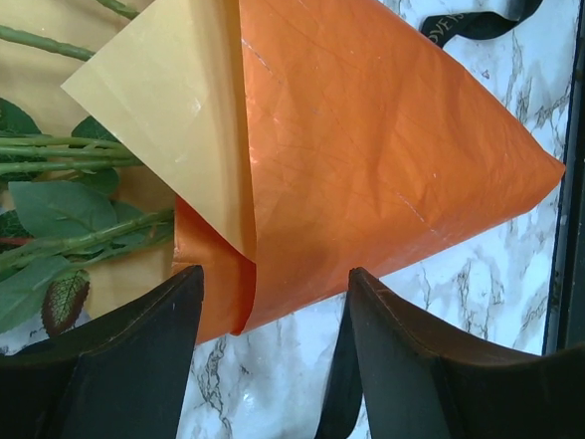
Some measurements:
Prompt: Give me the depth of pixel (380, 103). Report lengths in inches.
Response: 6.4 inches

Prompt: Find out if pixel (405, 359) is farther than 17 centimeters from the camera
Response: no

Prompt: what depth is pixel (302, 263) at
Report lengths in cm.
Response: 15.6 centimeters

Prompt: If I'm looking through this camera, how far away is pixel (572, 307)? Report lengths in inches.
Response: 14.5 inches

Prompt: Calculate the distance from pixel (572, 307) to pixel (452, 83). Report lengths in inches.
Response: 11.6 inches

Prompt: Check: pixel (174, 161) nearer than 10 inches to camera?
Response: yes

